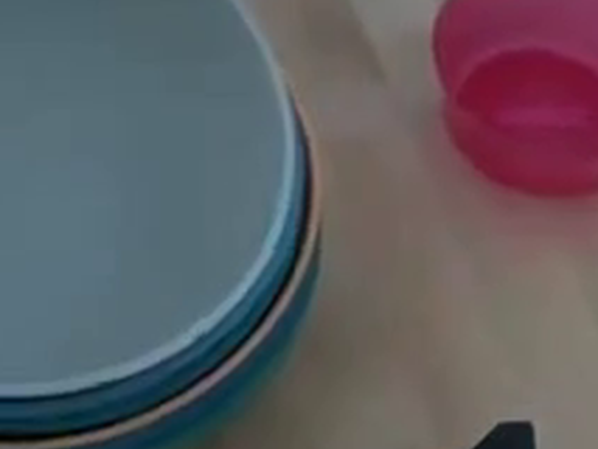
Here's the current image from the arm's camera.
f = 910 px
How far is the point at (332,329) beyond the point at (290,214) as seen from the camera? [inches]
Answer:
Just about 4.0 in.
How far does the point at (167,276) lie from the point of view of this shot? [inches]
Answer:
Approximately 11.1 in.
The point at (147,354) — depth? [inches]
Answer:
About 10.2 in from the camera.
How far does the point at (172,405) lie from the point of view of this shot? [inches]
Answer:
That's 10.9 in.
